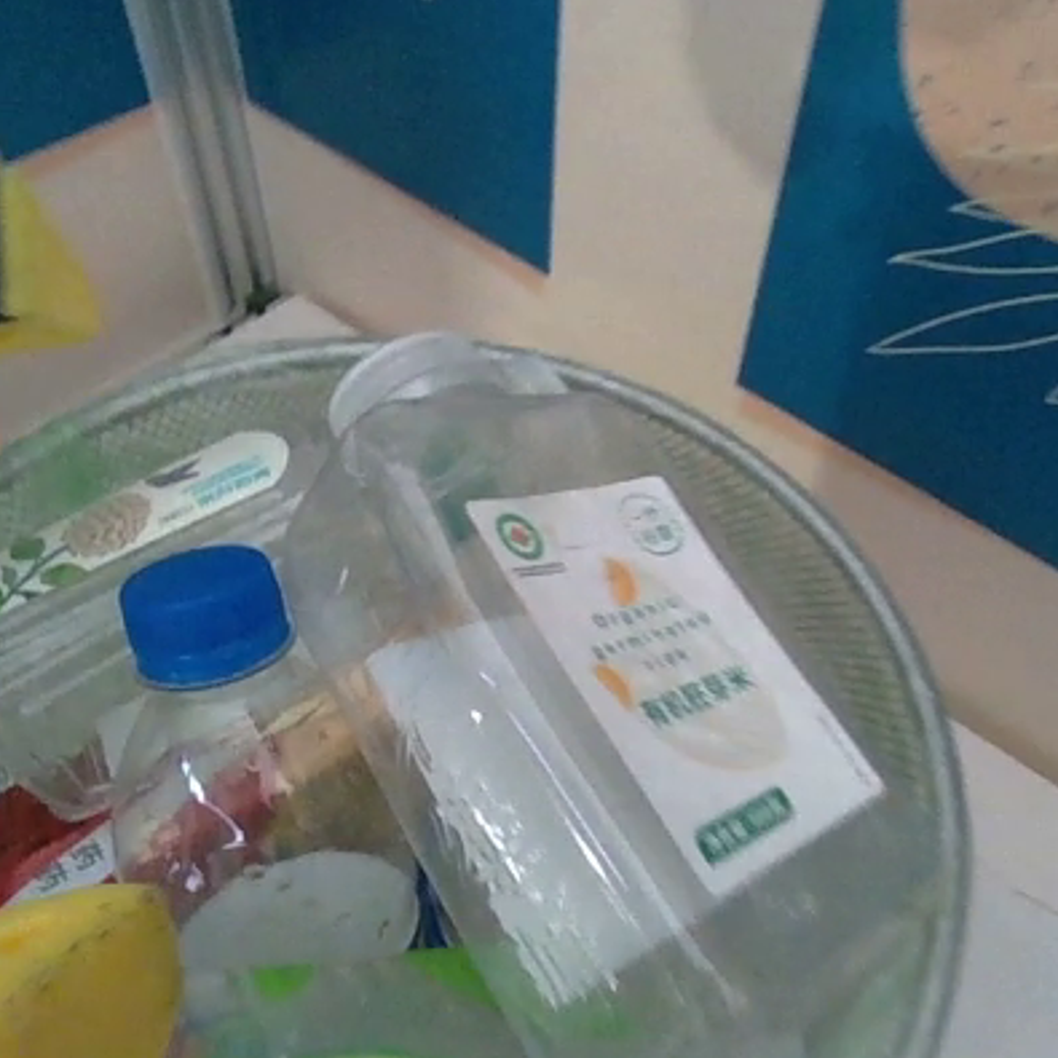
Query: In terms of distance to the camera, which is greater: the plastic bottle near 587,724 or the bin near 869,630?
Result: bin
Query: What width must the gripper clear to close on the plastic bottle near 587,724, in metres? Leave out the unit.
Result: 0.086
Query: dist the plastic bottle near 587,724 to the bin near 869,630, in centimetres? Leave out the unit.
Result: 10.5
